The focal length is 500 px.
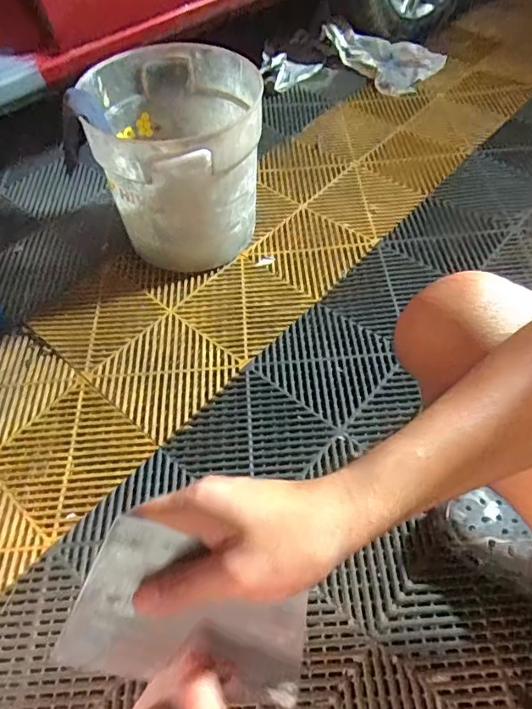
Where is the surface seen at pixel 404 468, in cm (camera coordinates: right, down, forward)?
(7.7, 6.3, 27.5)

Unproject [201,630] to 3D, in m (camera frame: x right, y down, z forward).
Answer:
(-0.037, 0.158, 0.284)

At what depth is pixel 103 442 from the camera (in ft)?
2.510

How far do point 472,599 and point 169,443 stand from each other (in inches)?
18.07

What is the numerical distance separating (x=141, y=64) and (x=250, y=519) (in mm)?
845

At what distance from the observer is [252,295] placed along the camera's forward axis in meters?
0.923

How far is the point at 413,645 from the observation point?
1.940 ft

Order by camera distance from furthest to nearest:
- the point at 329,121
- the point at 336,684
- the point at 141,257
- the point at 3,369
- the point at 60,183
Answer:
the point at 329,121
the point at 60,183
the point at 141,257
the point at 3,369
the point at 336,684

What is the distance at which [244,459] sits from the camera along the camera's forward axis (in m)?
0.739

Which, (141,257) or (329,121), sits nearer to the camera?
(141,257)

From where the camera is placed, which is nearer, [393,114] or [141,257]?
[141,257]

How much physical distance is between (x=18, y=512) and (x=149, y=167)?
0.531m

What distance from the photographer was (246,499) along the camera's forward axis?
26.5 cm

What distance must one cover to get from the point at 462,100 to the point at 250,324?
2.623 ft

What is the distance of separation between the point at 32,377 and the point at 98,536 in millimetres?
301

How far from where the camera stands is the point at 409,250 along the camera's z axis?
3.122ft

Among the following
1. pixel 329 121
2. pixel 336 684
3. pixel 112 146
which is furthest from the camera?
pixel 329 121

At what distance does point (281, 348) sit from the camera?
85.5 centimetres

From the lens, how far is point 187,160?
721mm

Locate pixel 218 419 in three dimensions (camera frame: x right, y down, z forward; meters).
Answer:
(-0.074, 0.103, 0.783)

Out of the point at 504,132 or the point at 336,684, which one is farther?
the point at 504,132

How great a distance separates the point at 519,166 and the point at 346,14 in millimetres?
529

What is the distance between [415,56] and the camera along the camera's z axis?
1.213m
